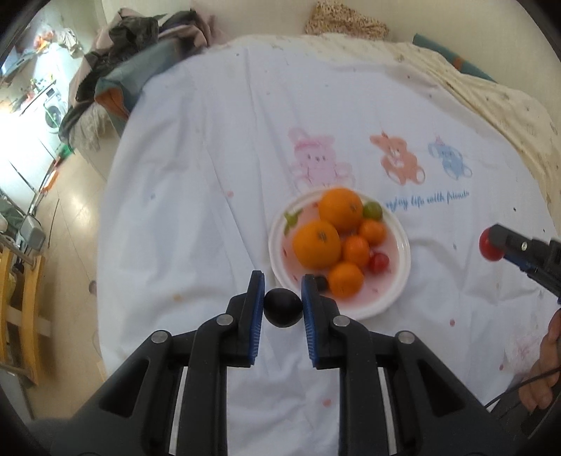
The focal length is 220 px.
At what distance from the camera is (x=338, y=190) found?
286mm

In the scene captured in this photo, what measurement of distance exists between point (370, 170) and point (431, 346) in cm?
30.5

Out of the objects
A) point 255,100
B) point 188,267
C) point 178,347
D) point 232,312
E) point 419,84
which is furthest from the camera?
point 419,84

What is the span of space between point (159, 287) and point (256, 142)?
0.29 m

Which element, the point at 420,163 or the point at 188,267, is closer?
the point at 188,267

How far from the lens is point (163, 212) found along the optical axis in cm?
29.3

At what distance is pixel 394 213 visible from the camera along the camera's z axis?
31.4 centimetres

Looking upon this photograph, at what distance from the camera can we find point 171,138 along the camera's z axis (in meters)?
0.35

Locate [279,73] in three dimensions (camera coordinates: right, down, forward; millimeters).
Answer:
(-6, -433, 509)

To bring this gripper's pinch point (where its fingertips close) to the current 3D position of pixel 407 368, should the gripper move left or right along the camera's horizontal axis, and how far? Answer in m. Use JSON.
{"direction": "right", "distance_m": 0.040}

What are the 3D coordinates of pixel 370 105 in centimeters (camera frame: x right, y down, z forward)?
(22.7, -30.6, 45.8)

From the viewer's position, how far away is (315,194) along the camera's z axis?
0.32 meters

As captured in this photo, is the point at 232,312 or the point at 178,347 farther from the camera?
the point at 232,312

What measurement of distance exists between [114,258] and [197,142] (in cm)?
25.6

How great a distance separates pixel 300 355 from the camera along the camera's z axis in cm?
21.8

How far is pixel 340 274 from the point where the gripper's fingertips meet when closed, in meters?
0.13

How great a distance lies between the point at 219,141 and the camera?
14.70 inches

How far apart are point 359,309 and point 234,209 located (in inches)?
8.59

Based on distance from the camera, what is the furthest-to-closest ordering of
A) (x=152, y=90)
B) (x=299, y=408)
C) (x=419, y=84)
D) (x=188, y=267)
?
1. (x=419, y=84)
2. (x=152, y=90)
3. (x=188, y=267)
4. (x=299, y=408)

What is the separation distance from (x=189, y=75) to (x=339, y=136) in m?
0.44

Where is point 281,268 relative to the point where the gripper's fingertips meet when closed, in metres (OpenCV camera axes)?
(-0.001, 0.019, 0.130)

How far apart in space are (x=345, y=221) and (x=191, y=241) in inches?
8.12

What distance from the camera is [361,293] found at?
26.0cm

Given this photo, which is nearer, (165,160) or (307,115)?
(165,160)

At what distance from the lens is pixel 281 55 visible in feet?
1.94

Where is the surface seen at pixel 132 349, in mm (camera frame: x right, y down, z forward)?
(-192, 159, 193)

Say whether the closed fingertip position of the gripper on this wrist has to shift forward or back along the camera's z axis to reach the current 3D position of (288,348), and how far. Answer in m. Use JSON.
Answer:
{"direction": "forward", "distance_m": 0.090}
